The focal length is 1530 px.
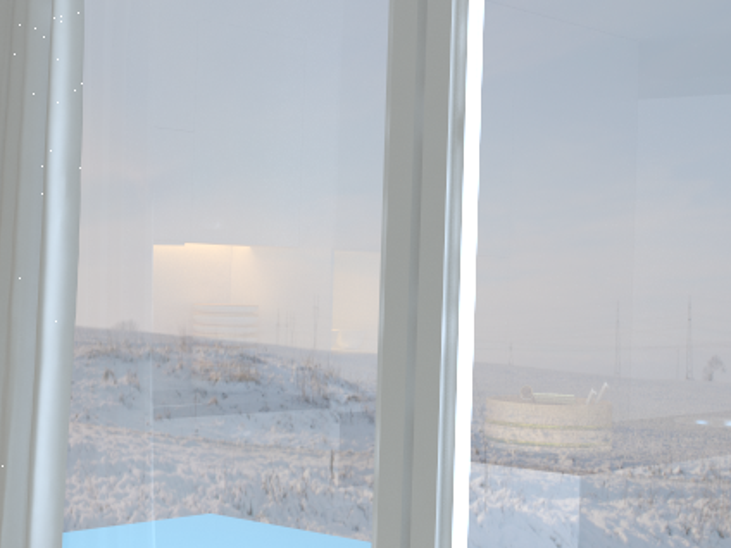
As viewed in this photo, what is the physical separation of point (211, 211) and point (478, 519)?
1005 millimetres

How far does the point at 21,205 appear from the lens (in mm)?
3719

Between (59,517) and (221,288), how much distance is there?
27.4 inches

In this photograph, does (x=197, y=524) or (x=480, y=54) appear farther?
(x=197, y=524)

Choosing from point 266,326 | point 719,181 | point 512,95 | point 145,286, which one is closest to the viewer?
point 719,181

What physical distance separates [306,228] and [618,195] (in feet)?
2.60

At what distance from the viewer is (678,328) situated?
2753mm

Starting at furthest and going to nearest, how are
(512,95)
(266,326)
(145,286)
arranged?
(145,286)
(266,326)
(512,95)

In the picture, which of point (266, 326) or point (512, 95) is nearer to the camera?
point (512, 95)

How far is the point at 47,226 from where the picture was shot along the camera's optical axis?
12.1 ft

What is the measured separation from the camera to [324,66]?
3.33 m

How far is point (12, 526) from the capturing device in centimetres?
370

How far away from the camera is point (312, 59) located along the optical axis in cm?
335

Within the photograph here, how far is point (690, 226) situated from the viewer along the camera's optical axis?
9.00 feet

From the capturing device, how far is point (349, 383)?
3.26 metres

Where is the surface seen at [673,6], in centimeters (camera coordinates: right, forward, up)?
(56, 277, 49)

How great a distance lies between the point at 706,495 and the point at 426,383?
2.07ft

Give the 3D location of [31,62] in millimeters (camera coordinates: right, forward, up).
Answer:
(-819, 3733, 519)

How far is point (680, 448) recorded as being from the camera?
108 inches

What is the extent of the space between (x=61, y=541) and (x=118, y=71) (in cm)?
116

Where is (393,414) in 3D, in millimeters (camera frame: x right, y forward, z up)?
(58, 3136, -287)

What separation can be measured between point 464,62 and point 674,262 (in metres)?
0.62
